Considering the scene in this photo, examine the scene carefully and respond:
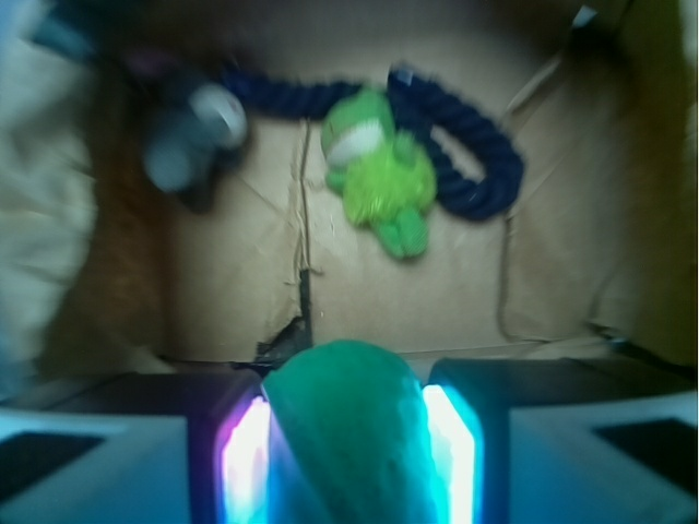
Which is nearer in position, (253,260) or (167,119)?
(167,119)

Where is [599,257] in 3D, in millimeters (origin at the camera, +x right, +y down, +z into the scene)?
(142, -5, 184)

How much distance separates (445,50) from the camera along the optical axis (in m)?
0.182

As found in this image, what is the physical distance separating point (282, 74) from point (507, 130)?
0.401ft

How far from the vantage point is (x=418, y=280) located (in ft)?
0.634

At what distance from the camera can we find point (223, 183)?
0.197 meters

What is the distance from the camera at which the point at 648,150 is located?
0.525ft

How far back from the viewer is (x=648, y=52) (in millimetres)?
125

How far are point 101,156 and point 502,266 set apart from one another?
0.215 m

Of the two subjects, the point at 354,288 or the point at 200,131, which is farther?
the point at 354,288

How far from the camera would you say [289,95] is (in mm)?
178

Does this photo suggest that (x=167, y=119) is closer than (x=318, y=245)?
Yes

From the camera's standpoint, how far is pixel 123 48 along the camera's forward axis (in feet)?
0.486

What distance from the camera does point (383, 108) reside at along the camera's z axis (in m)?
0.163

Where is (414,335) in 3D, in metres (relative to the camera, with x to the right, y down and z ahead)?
(0.045, 0.037, 0.196)

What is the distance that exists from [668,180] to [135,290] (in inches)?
10.66

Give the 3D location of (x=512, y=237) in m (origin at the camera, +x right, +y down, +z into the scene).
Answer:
(0.094, -0.016, 0.186)

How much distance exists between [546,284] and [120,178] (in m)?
0.235

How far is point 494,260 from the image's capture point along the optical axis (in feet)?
0.622

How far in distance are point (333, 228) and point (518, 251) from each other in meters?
0.098

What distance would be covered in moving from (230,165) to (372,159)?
8.1 cm
